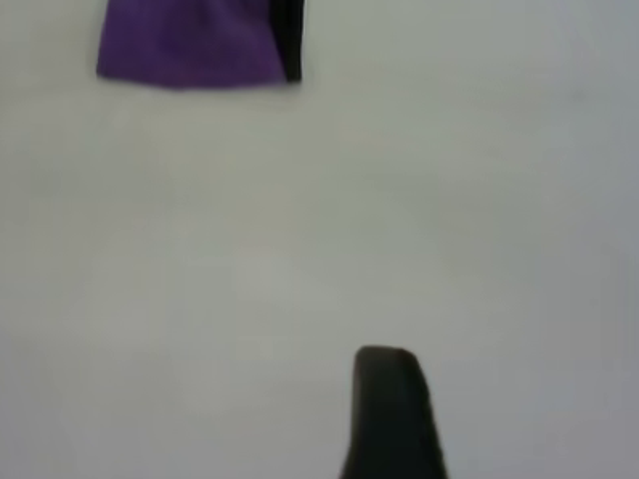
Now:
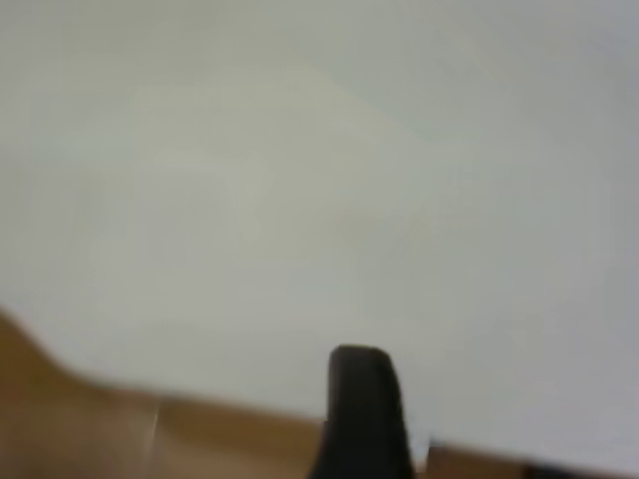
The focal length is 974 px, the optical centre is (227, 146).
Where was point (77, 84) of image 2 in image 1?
[50, 267]
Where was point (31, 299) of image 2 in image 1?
[4, 473]
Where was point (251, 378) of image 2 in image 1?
out of view
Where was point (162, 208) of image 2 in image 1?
[128, 380]
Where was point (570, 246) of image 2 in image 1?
[502, 406]
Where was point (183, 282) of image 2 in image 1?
[148, 451]
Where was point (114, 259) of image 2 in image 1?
[83, 431]
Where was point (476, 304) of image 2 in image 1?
hidden
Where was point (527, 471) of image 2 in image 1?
out of view
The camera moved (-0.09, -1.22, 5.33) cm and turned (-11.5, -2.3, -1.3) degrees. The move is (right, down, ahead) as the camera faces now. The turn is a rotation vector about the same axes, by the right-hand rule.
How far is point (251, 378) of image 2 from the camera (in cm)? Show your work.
In image 1: out of view, so can't triangulate
Estimated depth ≈ 43.4 cm
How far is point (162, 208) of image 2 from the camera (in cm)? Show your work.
In image 1: (128, 380)
Lens distortion: small
Without the rotation = (128, 380) rotated by (11.5, 2.3, 1.3) degrees = (167, 178)
Shift in y = 178 - 208 = -30 px
Pixels from centre = 178 - 146 = 32 px
Depth = (focal length × move down - pixels from centre × move ahead) / shift = (974 × (-1.22) - 32 × 5.33) / (-30) = (-1188.28 - 170.56) / (-30) = -1358.84 / (-30) = 45.3 cm
